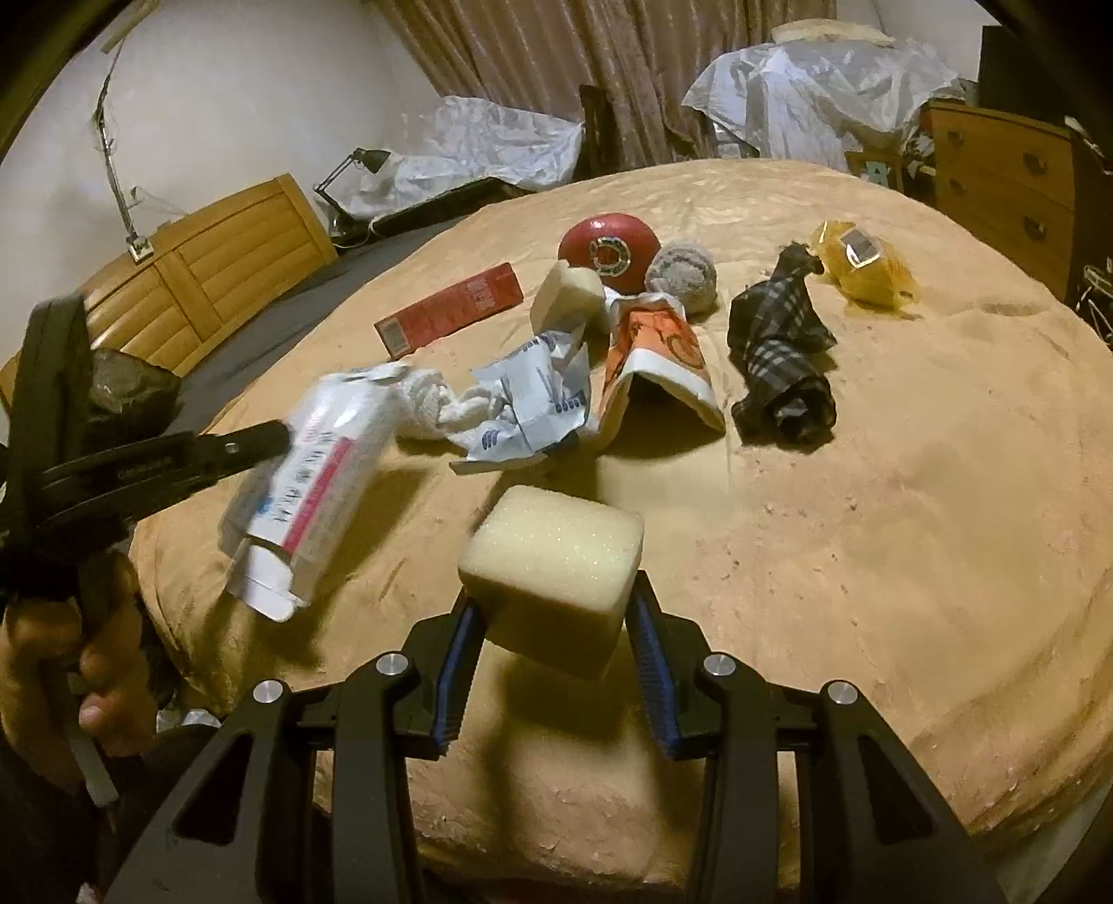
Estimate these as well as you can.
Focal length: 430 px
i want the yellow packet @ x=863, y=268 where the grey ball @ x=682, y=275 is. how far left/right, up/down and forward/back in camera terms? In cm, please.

12.8 left, 1.0 down, 4.0 forward

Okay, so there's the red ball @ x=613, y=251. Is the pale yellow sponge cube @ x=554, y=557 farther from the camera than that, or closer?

closer

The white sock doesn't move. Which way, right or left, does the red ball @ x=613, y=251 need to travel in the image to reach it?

left

